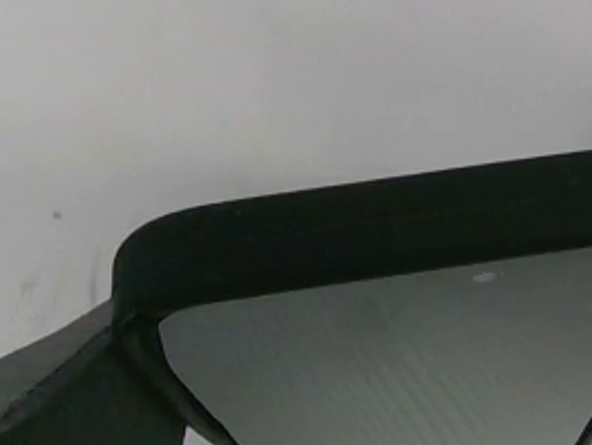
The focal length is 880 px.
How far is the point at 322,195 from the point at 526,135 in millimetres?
214

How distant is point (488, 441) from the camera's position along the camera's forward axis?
176 mm

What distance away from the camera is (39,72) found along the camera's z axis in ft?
1.050

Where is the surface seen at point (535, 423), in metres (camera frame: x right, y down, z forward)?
(0.046, 0.039, 0.166)

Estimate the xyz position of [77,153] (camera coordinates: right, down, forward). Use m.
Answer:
(-0.073, -0.024, 0.312)

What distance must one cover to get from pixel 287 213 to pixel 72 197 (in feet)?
0.713

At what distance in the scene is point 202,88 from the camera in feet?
1.030

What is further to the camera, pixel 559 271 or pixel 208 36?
pixel 208 36

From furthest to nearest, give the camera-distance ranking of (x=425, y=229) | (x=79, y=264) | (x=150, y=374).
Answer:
(x=79, y=264), (x=150, y=374), (x=425, y=229)

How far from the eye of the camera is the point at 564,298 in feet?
0.358

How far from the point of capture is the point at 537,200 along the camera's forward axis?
9.8 centimetres

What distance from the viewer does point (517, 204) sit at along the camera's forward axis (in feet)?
0.322

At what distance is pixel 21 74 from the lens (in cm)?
32.0

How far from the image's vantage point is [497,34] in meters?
0.311

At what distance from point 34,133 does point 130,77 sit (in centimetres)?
3.7

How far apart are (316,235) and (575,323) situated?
42 mm

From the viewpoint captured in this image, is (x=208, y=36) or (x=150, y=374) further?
(x=208, y=36)

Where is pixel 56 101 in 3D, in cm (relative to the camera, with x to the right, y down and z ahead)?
(-8.1, -4.2, 31.7)

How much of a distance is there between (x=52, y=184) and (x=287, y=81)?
0.282 feet

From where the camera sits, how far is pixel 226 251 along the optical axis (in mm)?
102

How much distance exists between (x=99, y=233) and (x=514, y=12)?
0.165 meters

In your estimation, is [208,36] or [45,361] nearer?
[45,361]

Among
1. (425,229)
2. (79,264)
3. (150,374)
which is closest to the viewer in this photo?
(425,229)
